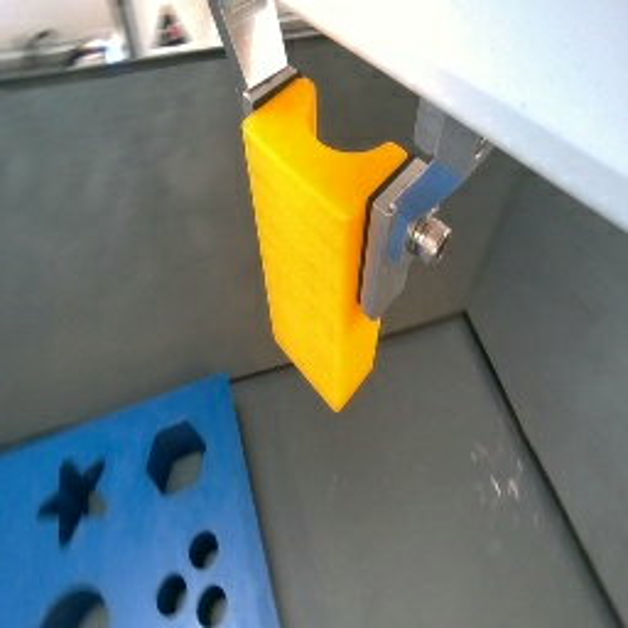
From the camera's point of view, is point (293, 558) or point (543, 298) farther away?
point (543, 298)
Estimate how far from the lens point (317, 148) is.
about 0.117 m
For this image, is the camera closer to point (96, 339) or not, when compared with point (118, 452)?
no
Which is the more faraway one, point (224, 219) or point (273, 185)?
point (224, 219)
